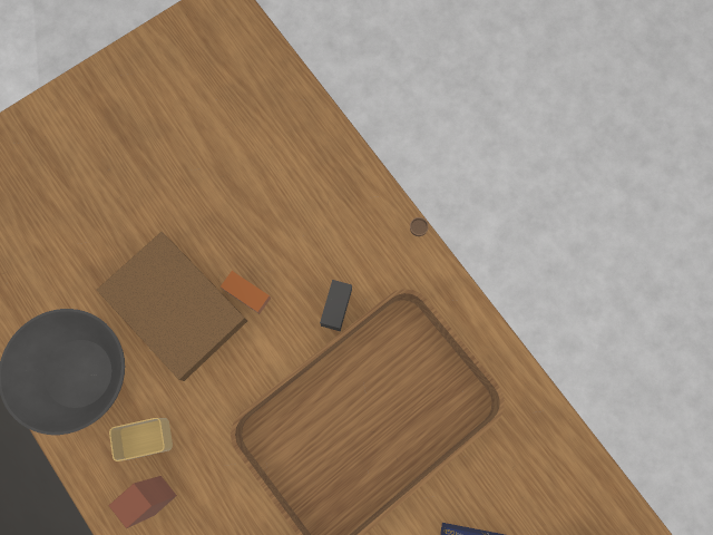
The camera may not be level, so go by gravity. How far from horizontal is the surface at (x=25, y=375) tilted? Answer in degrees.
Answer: 55°
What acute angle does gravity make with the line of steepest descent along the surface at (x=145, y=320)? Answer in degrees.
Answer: 90°
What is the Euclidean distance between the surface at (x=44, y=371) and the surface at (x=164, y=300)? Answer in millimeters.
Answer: 223 mm
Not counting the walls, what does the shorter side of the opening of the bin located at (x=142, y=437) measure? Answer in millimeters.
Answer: 47 mm
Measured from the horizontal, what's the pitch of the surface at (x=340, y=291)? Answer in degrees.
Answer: 0°
